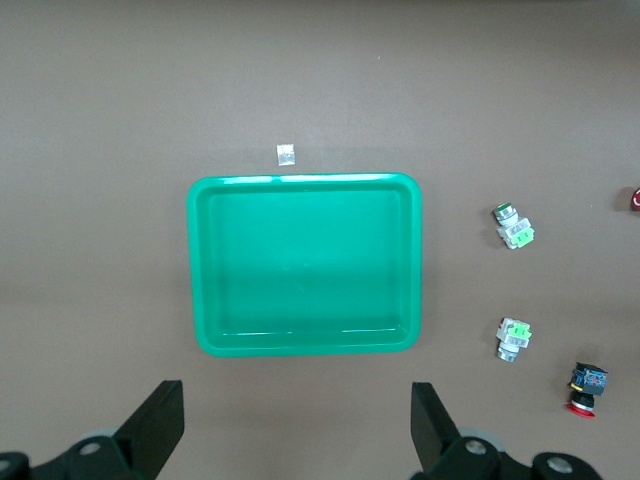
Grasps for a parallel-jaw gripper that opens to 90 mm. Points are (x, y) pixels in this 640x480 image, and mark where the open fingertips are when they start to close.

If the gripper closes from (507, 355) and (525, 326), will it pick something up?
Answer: No

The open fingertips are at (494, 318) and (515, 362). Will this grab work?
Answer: Yes

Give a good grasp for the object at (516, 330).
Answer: [[485, 330], [532, 342]]

